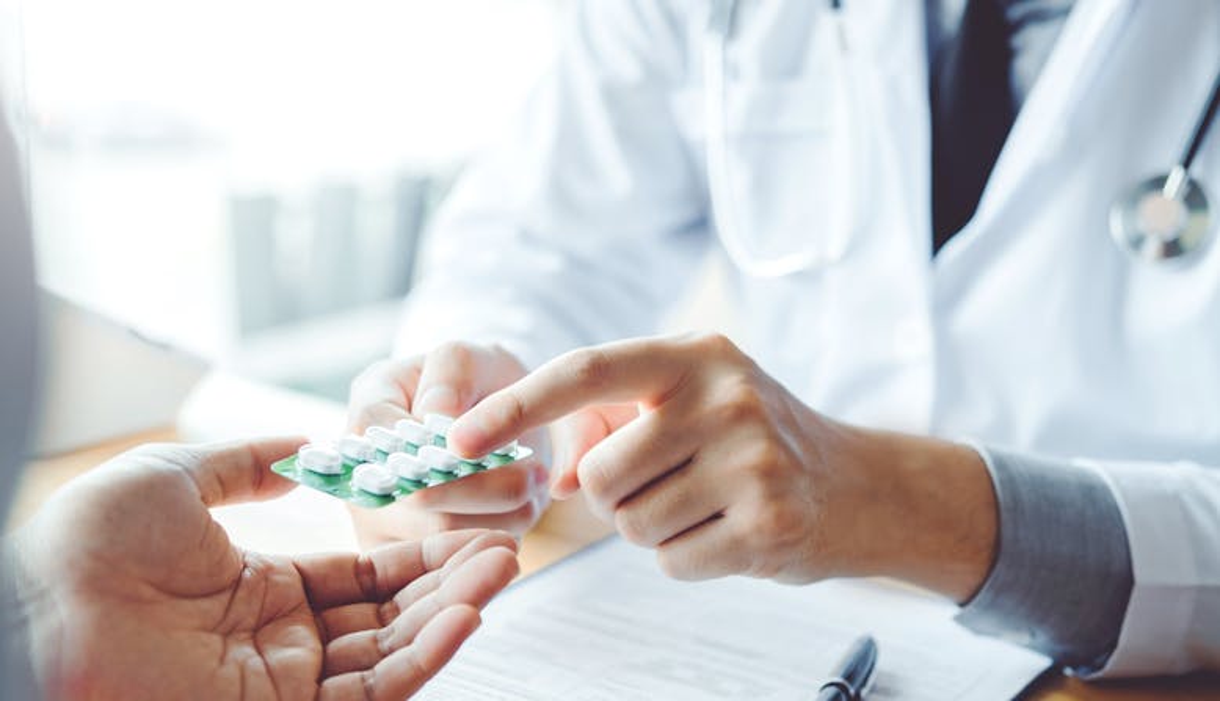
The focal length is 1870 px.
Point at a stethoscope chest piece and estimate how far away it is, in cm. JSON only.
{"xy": [1162, 218], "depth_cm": 82.8}
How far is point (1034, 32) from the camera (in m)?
0.876
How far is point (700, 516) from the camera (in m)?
0.687
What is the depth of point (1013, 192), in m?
0.858
